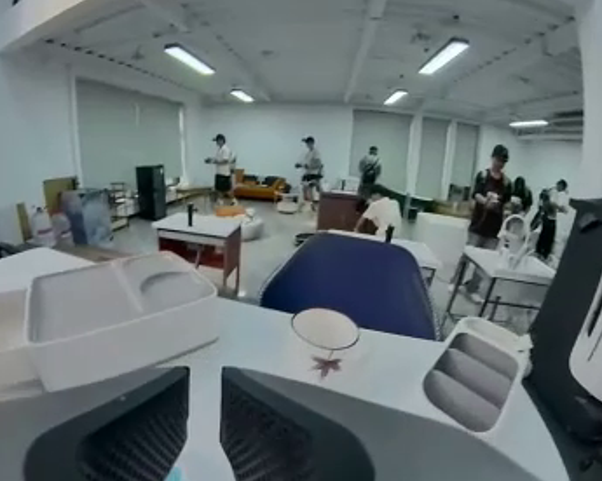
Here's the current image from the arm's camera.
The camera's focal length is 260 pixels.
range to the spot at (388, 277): 0.68 m
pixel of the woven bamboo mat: no woven bamboo mat in view
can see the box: yes
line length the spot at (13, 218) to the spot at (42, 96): 1.68 m
